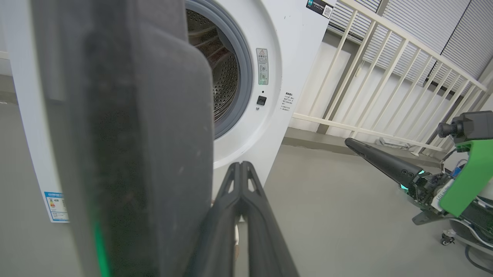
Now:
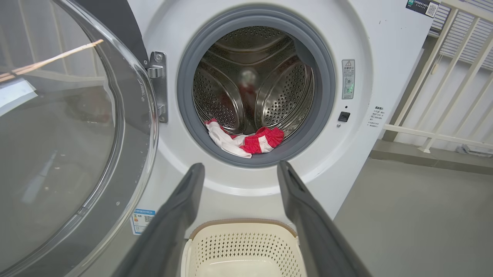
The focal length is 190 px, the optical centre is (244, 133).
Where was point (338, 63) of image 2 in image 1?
[253, 51]
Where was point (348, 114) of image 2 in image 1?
[265, 98]
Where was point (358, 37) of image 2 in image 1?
[268, 29]
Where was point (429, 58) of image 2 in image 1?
[353, 62]
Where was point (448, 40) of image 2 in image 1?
[369, 48]
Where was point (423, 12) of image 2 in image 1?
[320, 13]
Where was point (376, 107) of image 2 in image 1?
[286, 93]
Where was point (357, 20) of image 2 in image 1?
[266, 13]
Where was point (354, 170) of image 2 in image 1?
[273, 148]
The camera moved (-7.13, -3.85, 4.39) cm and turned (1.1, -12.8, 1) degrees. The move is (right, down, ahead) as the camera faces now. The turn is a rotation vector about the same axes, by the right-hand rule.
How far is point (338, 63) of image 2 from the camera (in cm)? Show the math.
Match in image 1: (253, 51)
Lens distortion: small
With the camera's turn undone = (253, 51) rotated by (-1.1, 12.8, -1) degrees = (295, 52)
Parallax in x = 295 - 338 = -43 px
Pixels from centre = 295 - 244 = 51 px
Depth = (focal length * move right - pixels from centre * move ahead) / parallax = (190 * (-7.13) - 51 * 4.39) / (-43) = (-1354.7 - 223.89) / (-43) = -1578.59 / (-43) = 36.7 cm
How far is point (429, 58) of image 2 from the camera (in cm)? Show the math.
Match in image 1: (353, 62)
Lens distortion: too large to triangulate
Depth by eye ~ 99.8 cm
